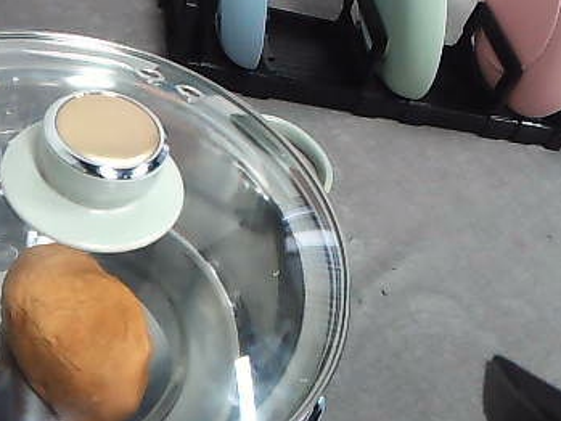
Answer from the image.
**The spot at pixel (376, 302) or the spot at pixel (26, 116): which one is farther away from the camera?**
spot at pixel (376, 302)

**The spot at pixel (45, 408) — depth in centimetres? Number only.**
34.1

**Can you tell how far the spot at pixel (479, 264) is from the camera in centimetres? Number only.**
59.7

